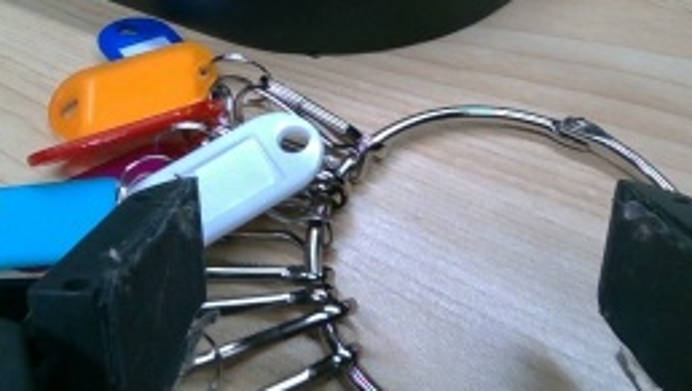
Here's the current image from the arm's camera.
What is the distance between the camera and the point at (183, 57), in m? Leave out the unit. 0.152
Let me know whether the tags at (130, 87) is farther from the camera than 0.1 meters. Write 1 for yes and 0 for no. 1
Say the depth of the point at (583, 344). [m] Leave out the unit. 0.118
